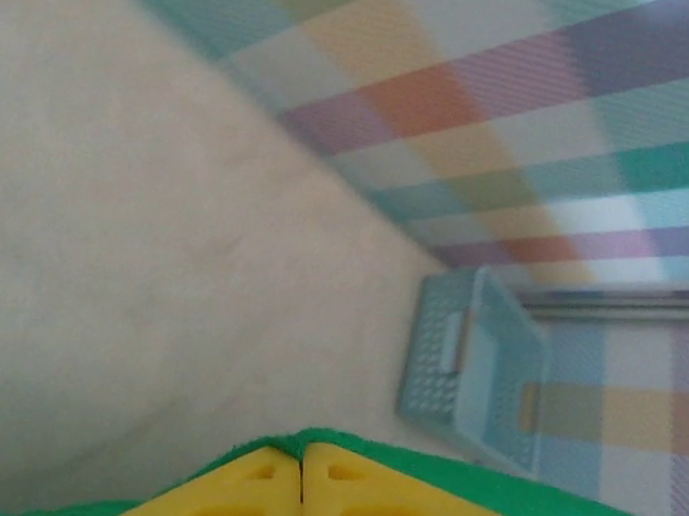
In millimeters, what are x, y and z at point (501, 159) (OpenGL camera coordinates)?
(159, 100, -585)

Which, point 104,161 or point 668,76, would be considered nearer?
point 104,161

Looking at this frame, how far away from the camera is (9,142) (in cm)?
33.3

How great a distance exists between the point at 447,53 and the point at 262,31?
0.152 m

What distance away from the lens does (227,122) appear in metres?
0.486

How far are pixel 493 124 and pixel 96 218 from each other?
360 millimetres

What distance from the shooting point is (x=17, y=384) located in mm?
330

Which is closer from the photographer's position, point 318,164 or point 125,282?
point 125,282

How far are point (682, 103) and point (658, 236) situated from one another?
261 mm

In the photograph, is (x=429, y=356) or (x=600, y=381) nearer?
(x=429, y=356)

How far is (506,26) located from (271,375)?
35.0 cm

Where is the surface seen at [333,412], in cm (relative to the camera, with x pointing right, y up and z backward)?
(-1.2, -16.5, -59.3)

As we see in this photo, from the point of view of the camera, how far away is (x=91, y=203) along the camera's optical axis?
37.7 centimetres

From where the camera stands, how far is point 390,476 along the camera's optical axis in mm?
77

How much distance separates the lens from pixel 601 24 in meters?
0.403

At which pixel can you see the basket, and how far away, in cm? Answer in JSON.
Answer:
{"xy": [477, 375], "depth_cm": 87.7}

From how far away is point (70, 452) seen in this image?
0.356 metres

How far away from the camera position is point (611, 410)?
86.8 cm
